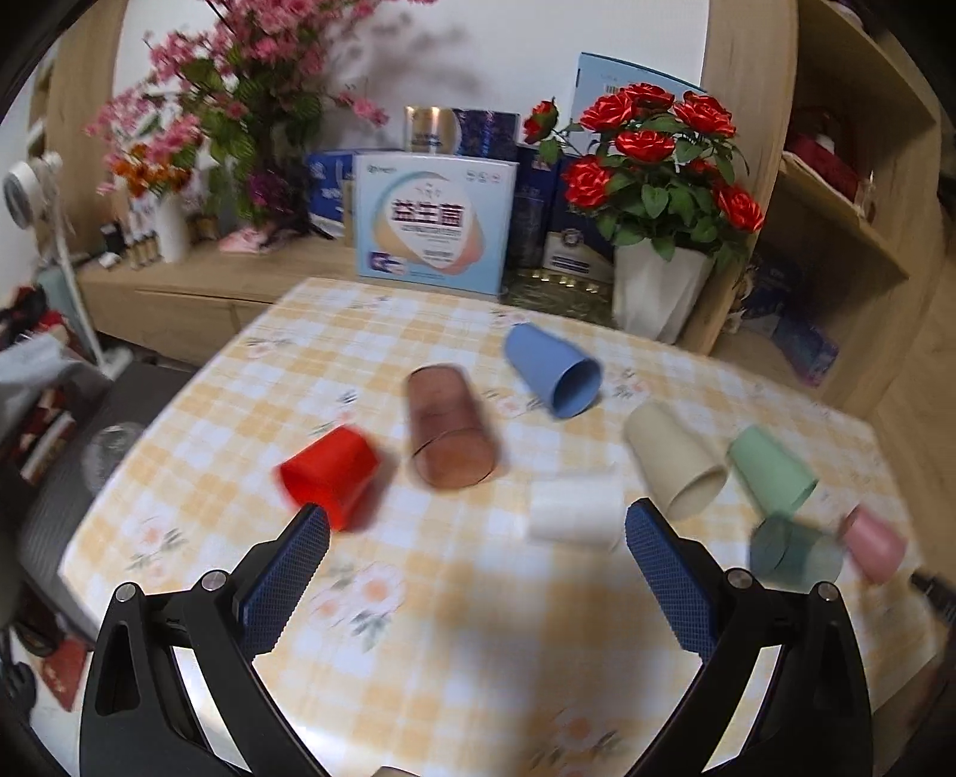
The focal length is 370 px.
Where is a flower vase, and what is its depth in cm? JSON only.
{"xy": [655, 292], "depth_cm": 48.7}
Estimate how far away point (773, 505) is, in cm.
26.5
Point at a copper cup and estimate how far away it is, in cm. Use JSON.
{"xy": [453, 443], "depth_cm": 26.4}
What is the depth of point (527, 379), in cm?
37.7
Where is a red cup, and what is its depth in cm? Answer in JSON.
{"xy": [330, 476], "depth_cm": 23.2}
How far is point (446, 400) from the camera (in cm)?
28.6
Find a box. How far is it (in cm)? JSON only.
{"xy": [433, 219], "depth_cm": 55.4}
